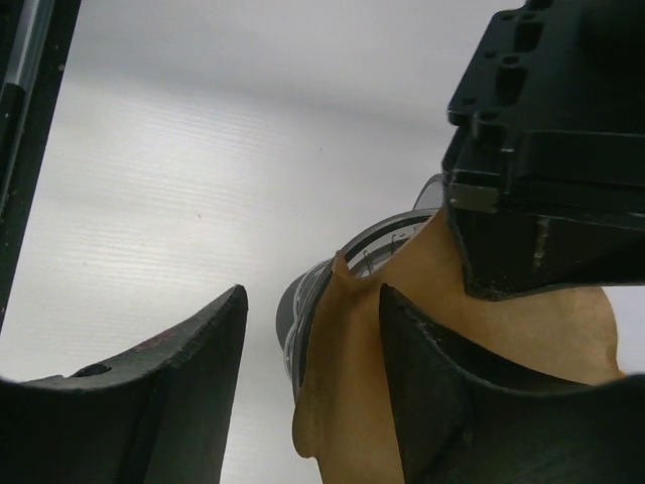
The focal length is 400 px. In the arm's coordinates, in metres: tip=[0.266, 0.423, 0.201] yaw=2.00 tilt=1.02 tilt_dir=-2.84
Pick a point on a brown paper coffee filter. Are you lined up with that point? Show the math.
Brown paper coffee filter: at (558, 333)
Spot straight below the gripper: (268, 299)
Offset right in the picture ≈ 0.086 m
Offset up in the picture ≈ -0.013 m
Picture right, in the arm's axes = (cos(yaw), sin(yaw)) = (cos(2.00), sin(2.00)) = (-0.416, 0.909)
Picture up, in the arm's axes = (-sin(yaw), cos(yaw)) = (-0.909, -0.416)
Move = offset right × picture right + offset up × picture up = 0.086 × (-0.416, 0.909) + (-0.013) × (-0.909, -0.416) = (-0.024, 0.084) m
Goal = tip + move = (0.266, 0.423) + (-0.024, 0.084) = (0.242, 0.507) m
Distance to move = √((-0.024)² + 0.084²) = 0.087 m
Lined up (within 0.02 m)? 0.087 ≥ 0.02, so no
